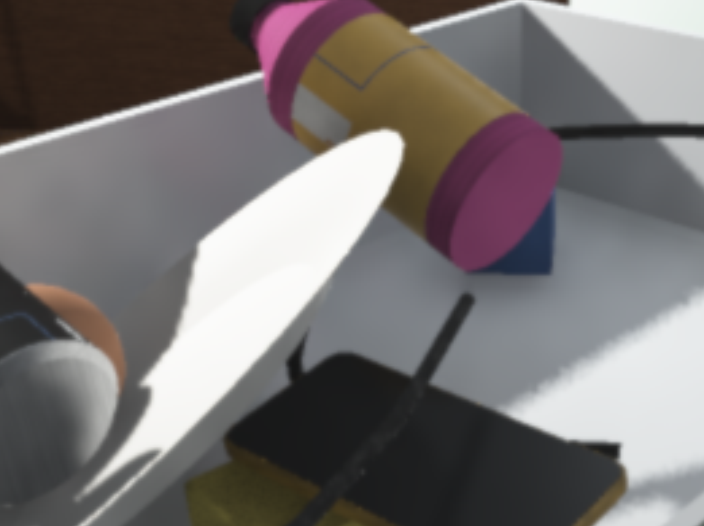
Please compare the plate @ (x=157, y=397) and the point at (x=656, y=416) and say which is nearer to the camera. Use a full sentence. Of the plate @ (x=157, y=397) and the point at (x=656, y=416), the shallower in depth is the plate @ (x=157, y=397).
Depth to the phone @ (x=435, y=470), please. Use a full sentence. The phone @ (x=435, y=470) is at a depth of 43.9 cm.
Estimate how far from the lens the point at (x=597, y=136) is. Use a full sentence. Seen from the camera, the point at (x=597, y=136) lies at a depth of 59.7 cm.
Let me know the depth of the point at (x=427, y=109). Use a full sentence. In camera coordinates, the point at (x=427, y=109) has a depth of 52.2 cm.
